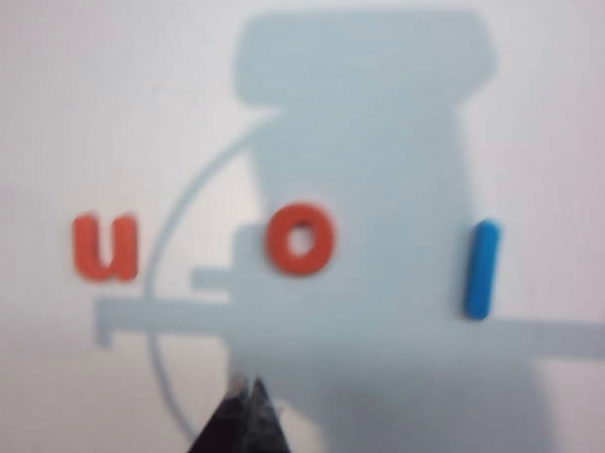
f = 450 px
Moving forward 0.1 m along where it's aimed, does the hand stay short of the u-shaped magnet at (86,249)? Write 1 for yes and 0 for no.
0
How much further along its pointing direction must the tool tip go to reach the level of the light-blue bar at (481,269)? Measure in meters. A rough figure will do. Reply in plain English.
The along-axis distance from the fingertips to the light-blue bar at (481,269) works out to 0.06 m.
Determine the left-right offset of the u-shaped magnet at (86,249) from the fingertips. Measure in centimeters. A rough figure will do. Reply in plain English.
The off-center distance of the u-shaped magnet at (86,249) from the gripper centerline is 7 cm to the left.
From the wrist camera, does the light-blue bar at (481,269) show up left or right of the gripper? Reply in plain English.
The light-blue bar at (481,269) lies to the gripper's right.
